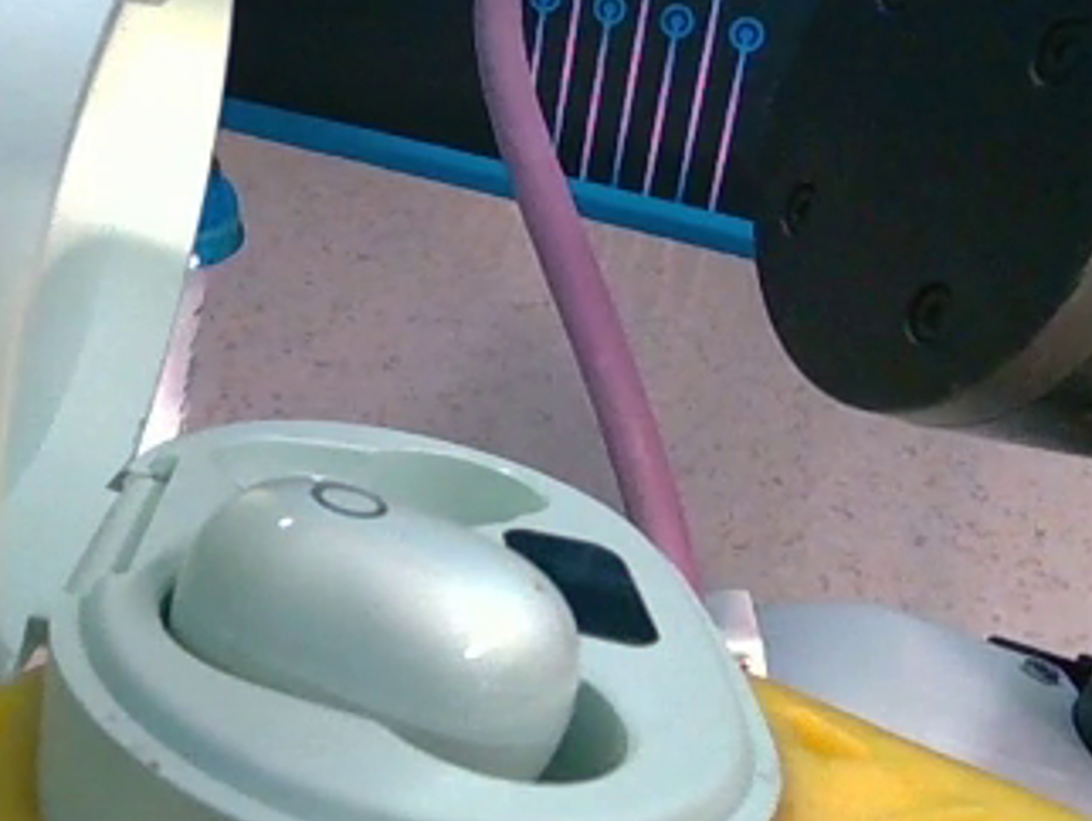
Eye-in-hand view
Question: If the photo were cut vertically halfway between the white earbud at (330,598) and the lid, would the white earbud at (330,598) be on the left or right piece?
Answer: right

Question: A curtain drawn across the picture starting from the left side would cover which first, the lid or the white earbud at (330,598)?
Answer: the lid

